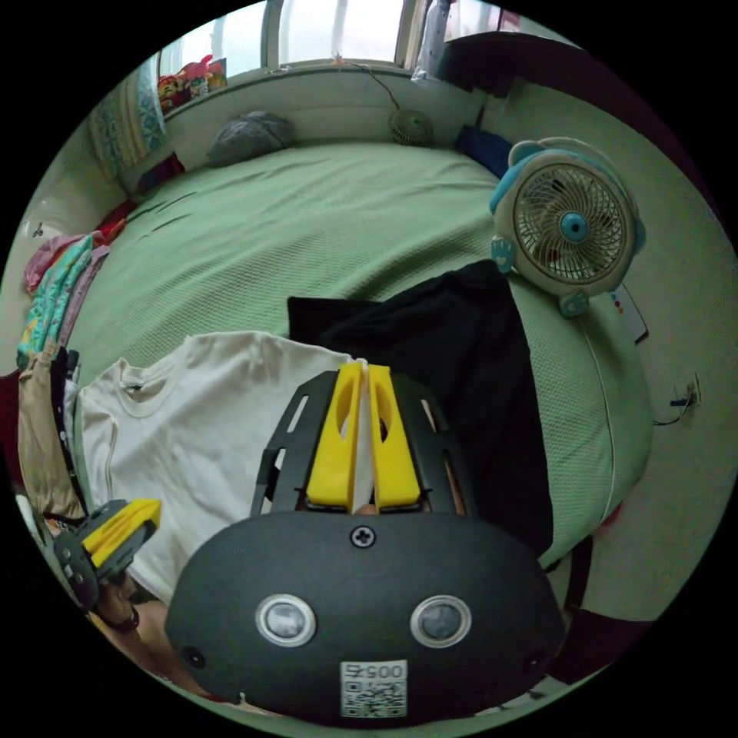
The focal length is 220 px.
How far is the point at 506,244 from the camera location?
1.005 ft

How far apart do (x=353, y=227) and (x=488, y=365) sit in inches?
13.07

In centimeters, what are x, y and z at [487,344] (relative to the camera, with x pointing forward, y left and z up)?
(24.3, -14.7, 3.5)

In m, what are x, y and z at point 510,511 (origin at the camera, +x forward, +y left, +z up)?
(0.188, -0.168, -0.164)

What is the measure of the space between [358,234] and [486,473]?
41.0 cm

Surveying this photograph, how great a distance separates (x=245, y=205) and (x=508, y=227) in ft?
1.996

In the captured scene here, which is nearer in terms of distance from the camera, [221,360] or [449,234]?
[221,360]

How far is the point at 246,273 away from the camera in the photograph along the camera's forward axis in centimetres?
29.9

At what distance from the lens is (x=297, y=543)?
0.138ft

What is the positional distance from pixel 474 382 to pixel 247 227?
0.515m

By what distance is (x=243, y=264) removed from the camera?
303mm

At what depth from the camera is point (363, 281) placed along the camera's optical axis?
27.1cm

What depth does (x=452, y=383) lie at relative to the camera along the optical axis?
225mm

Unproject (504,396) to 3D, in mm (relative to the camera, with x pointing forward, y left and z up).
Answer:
(222, -160, -29)

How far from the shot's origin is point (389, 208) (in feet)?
1.287

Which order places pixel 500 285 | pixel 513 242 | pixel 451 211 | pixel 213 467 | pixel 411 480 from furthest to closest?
1. pixel 451 211
2. pixel 513 242
3. pixel 500 285
4. pixel 213 467
5. pixel 411 480

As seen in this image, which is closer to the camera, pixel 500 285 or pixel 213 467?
pixel 213 467

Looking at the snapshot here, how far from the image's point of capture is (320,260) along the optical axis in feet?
1.030

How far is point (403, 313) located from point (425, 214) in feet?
1.058

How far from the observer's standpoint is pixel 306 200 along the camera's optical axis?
1.343ft

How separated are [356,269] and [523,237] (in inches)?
12.26

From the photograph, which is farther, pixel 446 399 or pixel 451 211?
pixel 451 211

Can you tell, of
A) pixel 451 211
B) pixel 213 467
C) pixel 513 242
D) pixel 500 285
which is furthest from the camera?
pixel 451 211
